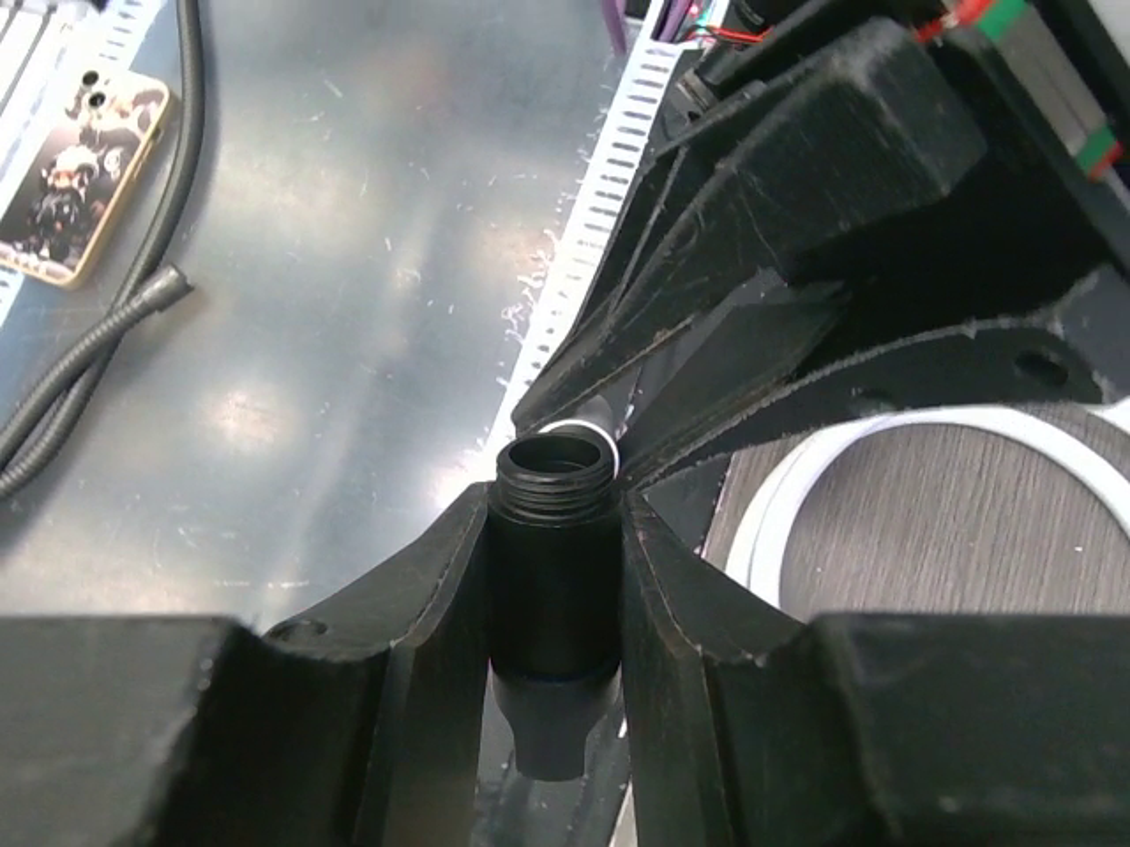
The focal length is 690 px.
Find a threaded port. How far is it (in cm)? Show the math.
Position in the image: (555, 475)
Edges: (498, 476), (613, 476)
Size in pixels = 613 - 498 = 115 px
Physical size: about 1.9 cm
Depth = focal length * physical size / size in pixels = 690 * 1.9 / 115 = 11.4 cm
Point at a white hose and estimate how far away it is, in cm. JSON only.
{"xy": [754, 563], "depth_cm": 33.5}
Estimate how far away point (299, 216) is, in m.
0.43
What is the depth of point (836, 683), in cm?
3.2
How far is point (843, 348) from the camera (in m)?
0.13
